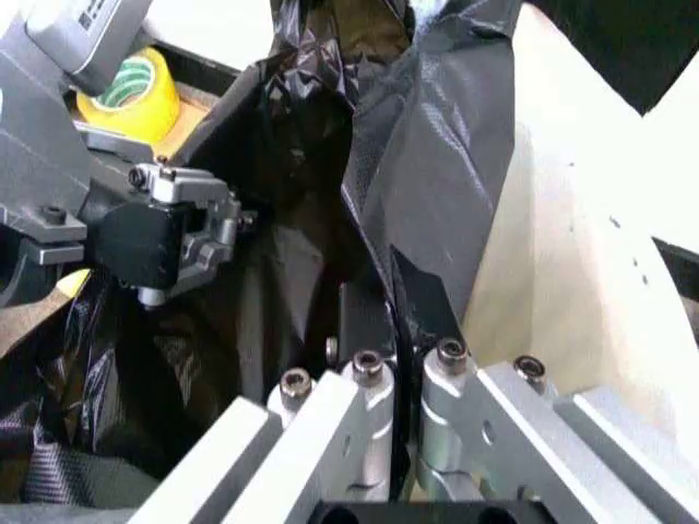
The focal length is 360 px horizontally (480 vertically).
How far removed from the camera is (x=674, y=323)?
15.7cm

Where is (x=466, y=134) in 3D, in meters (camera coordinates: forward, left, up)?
(0.139, -0.049, 0.038)

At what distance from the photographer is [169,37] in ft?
1.973

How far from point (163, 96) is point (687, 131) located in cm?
61.3

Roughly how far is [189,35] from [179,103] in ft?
0.349

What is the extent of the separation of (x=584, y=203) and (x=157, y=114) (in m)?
0.508

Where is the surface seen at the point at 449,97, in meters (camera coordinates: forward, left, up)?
(0.140, -0.042, 0.049)

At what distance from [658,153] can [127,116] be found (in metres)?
0.628

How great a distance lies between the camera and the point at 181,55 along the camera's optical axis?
0.615m

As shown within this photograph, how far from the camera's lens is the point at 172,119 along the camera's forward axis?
512mm

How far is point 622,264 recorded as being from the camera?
6.94 inches

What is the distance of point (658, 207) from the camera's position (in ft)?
1.308

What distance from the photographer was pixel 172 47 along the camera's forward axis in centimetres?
61.4

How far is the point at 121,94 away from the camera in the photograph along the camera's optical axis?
527 millimetres

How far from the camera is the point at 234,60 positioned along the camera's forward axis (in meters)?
0.566

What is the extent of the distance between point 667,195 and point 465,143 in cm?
39.8

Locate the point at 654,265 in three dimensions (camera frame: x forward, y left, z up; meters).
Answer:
(0.164, -0.146, -0.001)
